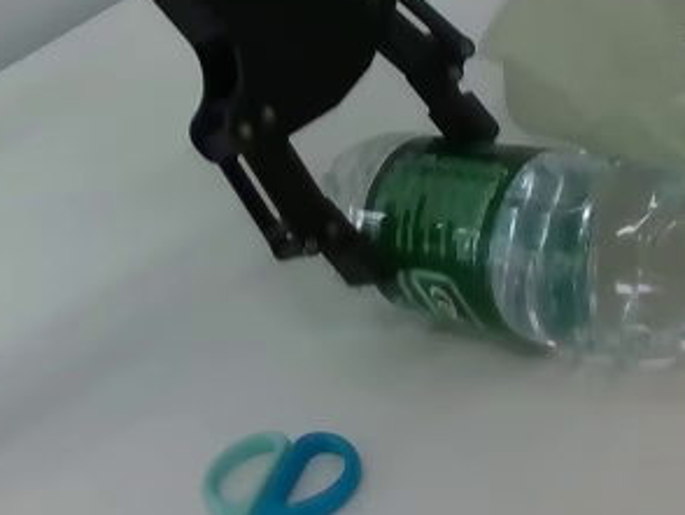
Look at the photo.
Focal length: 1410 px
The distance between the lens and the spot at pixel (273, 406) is 49 cm.
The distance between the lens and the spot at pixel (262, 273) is 56 cm.
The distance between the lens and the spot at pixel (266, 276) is 56 cm.
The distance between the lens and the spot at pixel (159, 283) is 58 cm.
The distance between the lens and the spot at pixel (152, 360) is 54 cm.
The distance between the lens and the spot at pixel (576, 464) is 41 cm.
